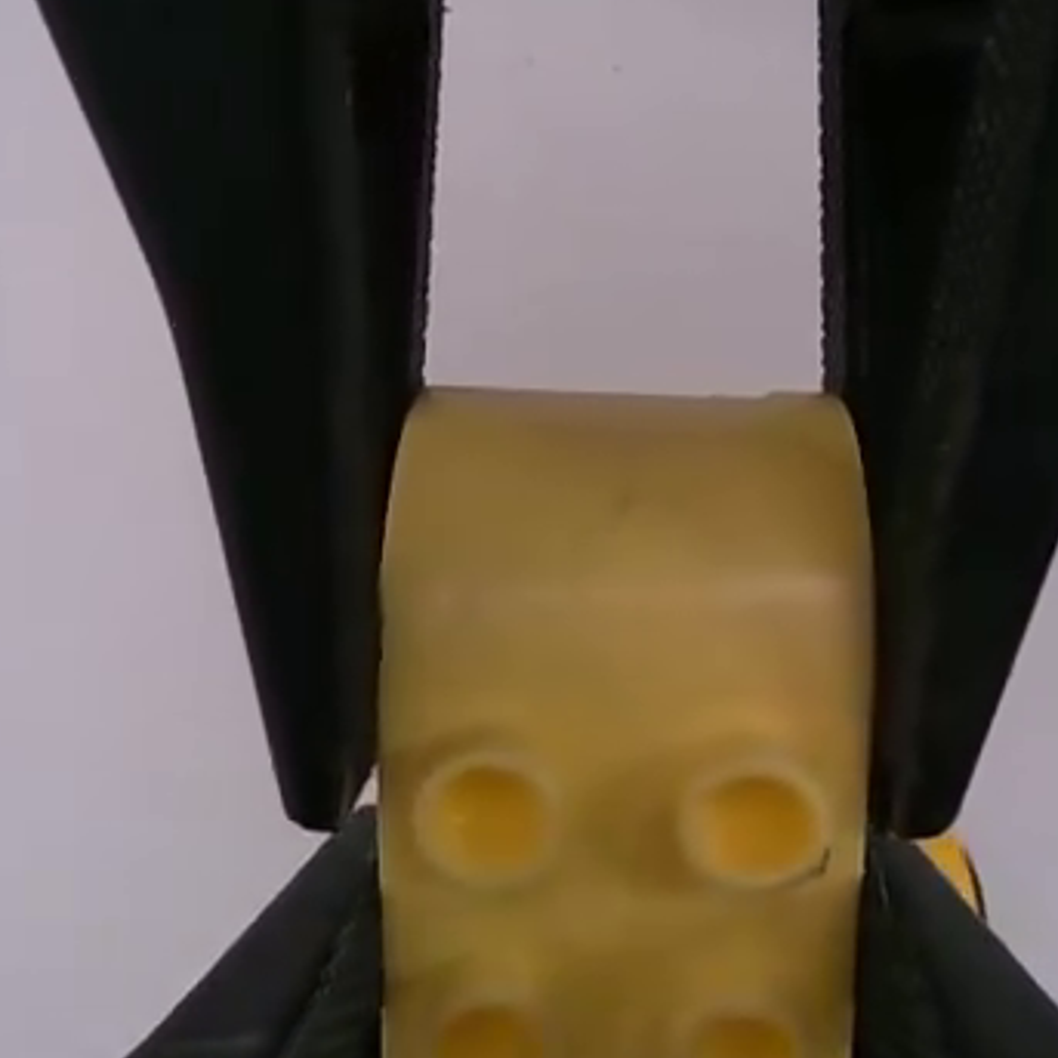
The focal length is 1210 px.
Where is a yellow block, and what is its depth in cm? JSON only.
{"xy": [627, 738], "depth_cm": 7.7}
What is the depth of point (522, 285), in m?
0.386
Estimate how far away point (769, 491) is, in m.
0.081
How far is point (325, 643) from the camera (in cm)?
7.0
